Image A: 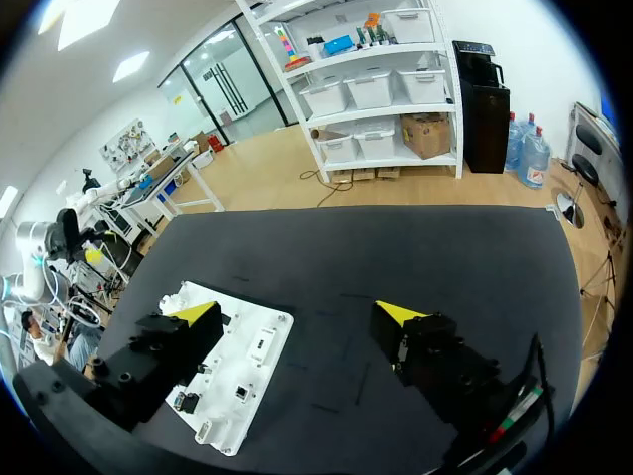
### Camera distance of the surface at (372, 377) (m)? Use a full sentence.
The range from the camera to the surface at (372, 377) is 0.204 m.

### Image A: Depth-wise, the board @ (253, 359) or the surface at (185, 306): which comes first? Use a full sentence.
Between the surface at (185, 306) and the board @ (253, 359), the nearer to the camera turns out to be the board @ (253, 359).

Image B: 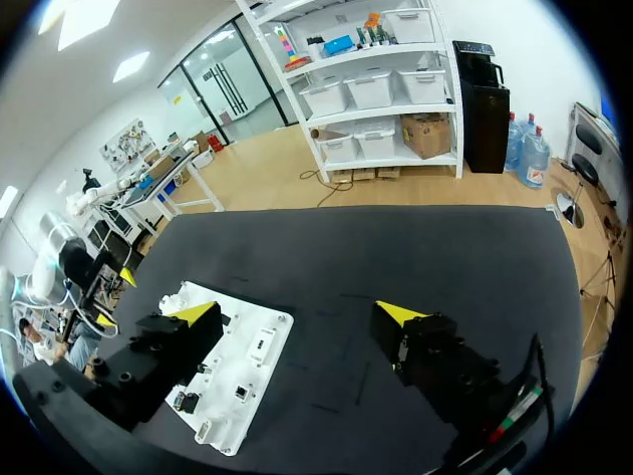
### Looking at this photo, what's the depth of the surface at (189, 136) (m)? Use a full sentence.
Along the camera's viewing axis, the surface at (189, 136) is 3.240 m out.

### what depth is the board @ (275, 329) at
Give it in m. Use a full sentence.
The estimated depth of the board @ (275, 329) from the camera is 0.277 m.

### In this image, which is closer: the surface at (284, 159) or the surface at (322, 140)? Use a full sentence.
For the surface at (284, 159) versus the surface at (322, 140), closer to the camera is the surface at (322, 140).

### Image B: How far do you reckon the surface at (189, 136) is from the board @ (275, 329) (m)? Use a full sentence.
The straight-line distance between the surface at (189, 136) and the board @ (275, 329) is 4.353 m.

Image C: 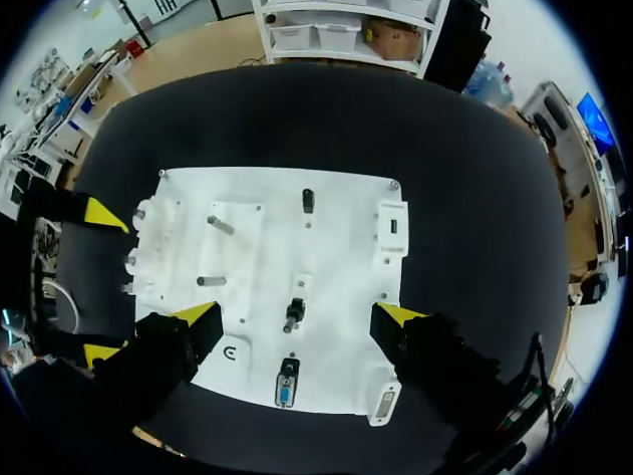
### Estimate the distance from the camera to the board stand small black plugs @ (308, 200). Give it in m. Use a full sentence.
Along the camera's viewing axis, the board stand small black plugs @ (308, 200) is 0.167 m out.

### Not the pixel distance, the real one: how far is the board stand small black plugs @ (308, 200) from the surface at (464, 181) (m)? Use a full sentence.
Between the board stand small black plugs @ (308, 200) and the surface at (464, 181), the distance is 0.207 m.

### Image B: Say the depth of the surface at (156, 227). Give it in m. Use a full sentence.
The scene depth at the surface at (156, 227) is 2.487 m.

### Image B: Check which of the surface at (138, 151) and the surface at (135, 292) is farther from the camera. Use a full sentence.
Seen from the camera, of the surface at (138, 151) and the surface at (135, 292) the further one is the surface at (138, 151).

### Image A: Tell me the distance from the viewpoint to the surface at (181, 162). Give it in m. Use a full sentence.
From the lens, the surface at (181, 162) is about 1.531 m away.

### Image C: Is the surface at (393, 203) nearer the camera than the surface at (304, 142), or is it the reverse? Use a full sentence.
Between the surface at (304, 142) and the surface at (393, 203), the nearer to the camera turns out to be the surface at (393, 203).

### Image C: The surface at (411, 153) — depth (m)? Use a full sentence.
Relative to the camera, the surface at (411, 153) sits at a depth of 0.224 m.

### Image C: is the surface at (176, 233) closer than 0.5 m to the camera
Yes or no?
Yes.

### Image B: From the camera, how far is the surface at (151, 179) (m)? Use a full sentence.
Along the camera's viewing axis, the surface at (151, 179) is 1.516 m out.

